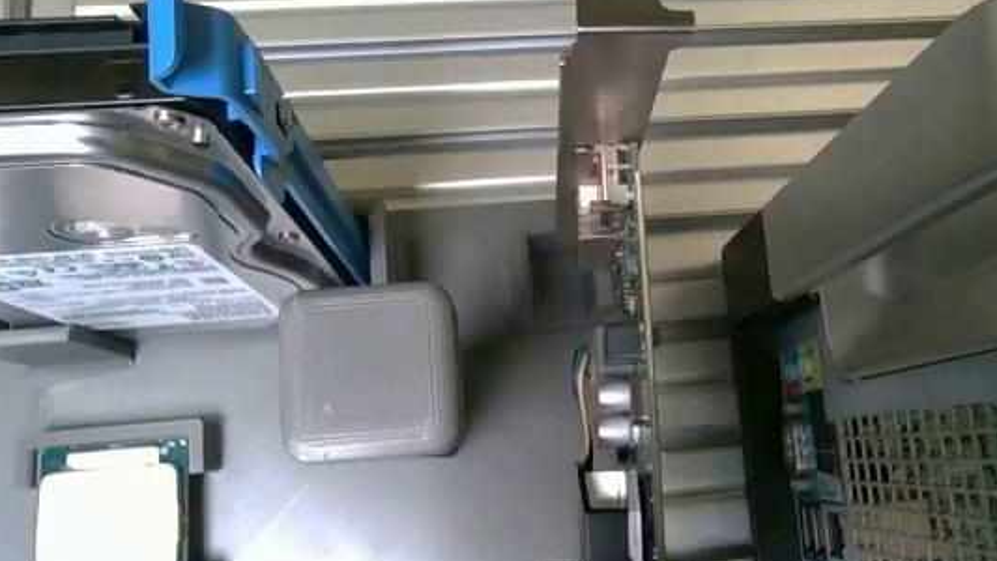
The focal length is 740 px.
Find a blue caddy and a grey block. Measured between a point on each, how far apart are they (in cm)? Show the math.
Blue caddy: pixel (201, 51), depth ≈ 11.6 cm
Grey block: pixel (367, 371), depth ≈ 12.2 cm
Gap across the image ≈ 5.7 cm
Depth gap = 12.2 - 11.6 = 0.6 cm
Total distance = sqrt(gap across the image^2 + depth gap^2) = sqrt(5.7^2 + 0.6^2) = 5.7 cm
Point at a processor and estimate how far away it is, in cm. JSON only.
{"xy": [111, 530], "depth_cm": 23.1}
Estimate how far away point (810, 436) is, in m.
0.23
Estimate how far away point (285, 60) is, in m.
0.29
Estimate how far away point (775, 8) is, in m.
0.31
